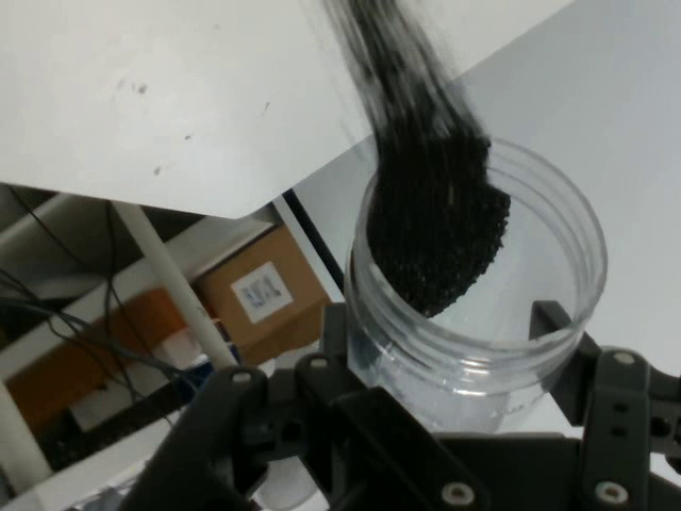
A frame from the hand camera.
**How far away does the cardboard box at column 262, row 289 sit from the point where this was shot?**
133.3 cm from the camera.

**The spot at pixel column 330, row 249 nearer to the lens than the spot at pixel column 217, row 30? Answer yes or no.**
No.

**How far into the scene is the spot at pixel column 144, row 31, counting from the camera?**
Roughly 34.4 cm.

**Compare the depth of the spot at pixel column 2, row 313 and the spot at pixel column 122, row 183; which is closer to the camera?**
I'd say the spot at pixel column 122, row 183.

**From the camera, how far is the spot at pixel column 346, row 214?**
Depth: 93.4 cm.

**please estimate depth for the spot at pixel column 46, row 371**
129.6 cm or so.

